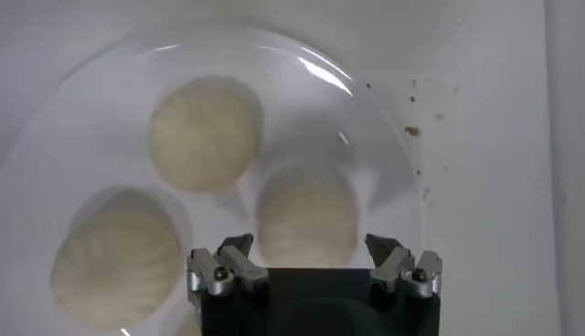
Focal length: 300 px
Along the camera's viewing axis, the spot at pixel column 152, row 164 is 23.0 centimeters out.
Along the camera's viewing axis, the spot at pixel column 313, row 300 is 13.8 centimeters out.
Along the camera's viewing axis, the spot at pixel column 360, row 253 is 26.4 centimeters out.
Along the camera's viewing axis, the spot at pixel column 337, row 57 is 25.5 centimeters out.
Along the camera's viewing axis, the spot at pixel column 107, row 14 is 23.2 centimeters out.
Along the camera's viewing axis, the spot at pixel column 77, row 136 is 21.8 centimeters out.
